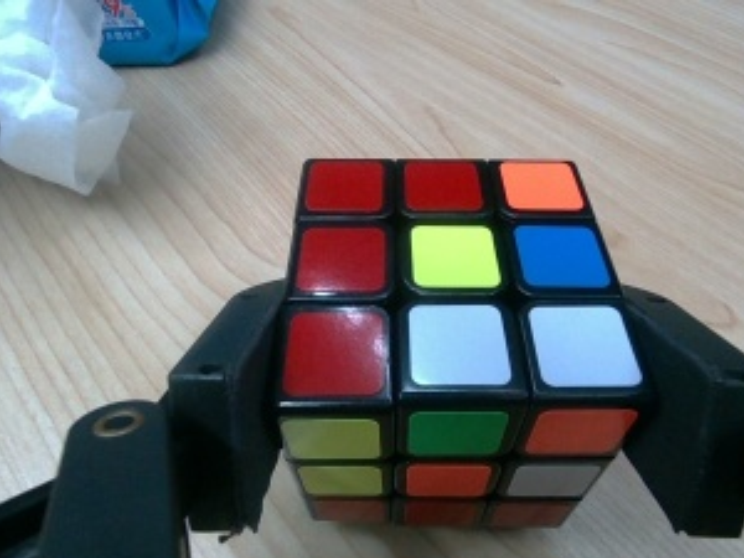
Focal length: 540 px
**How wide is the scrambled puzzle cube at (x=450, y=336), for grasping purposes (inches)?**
The width across the scrambled puzzle cube at (x=450, y=336) works out to 1.9 inches.

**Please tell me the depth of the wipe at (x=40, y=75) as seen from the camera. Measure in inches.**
The camera is separated from the wipe at (x=40, y=75) by 5.8 inches.

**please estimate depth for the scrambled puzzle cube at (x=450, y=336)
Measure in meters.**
Relative to the camera, the scrambled puzzle cube at (x=450, y=336) sits at a depth of 0.074 meters.

